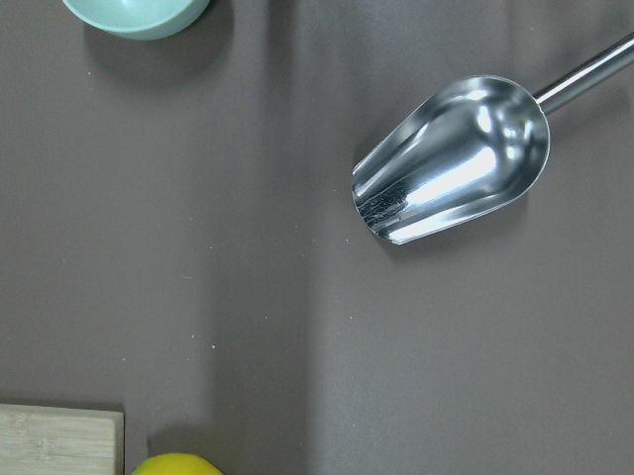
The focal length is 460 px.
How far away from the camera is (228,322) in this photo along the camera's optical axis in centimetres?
38.5

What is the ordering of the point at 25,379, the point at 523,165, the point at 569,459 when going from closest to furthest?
the point at 523,165 < the point at 569,459 < the point at 25,379

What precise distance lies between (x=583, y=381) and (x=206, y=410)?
0.999 feet

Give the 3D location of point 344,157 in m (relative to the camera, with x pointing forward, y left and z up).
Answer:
(0.379, -0.022, 0.065)

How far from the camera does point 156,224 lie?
0.394 meters

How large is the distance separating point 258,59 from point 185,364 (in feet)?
0.872

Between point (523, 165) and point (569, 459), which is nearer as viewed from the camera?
point (523, 165)

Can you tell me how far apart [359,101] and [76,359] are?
12.92 inches

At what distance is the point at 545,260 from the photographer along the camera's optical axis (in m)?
0.362

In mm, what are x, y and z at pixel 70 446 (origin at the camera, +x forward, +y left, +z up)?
(379, 205, -175)

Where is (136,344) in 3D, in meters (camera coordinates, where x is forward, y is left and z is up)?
(0.393, 0.156, -0.093)

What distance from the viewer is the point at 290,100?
38.5 centimetres

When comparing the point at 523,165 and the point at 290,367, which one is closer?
the point at 523,165

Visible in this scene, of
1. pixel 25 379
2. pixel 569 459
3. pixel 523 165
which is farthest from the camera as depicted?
pixel 25 379

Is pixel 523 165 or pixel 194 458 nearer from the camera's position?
pixel 523 165

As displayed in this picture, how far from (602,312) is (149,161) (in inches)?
15.36

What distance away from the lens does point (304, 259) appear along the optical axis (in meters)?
0.380

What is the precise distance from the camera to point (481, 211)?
0.336 meters

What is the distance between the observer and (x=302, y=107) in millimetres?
384

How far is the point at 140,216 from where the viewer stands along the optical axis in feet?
1.297

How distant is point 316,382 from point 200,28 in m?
0.316

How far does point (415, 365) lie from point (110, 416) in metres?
0.256

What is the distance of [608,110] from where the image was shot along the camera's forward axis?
359 mm
